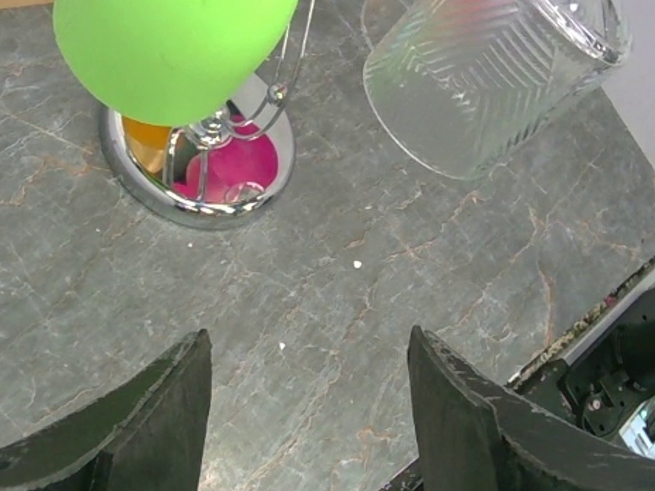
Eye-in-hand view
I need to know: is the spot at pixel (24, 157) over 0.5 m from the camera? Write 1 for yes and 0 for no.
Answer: 0
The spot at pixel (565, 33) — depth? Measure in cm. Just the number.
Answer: 19.0
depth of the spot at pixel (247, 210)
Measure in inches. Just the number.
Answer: 17.6
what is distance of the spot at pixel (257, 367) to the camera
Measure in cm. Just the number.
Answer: 42.2
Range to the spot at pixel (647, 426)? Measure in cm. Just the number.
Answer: 57.8
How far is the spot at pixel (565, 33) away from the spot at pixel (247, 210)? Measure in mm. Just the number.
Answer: 291
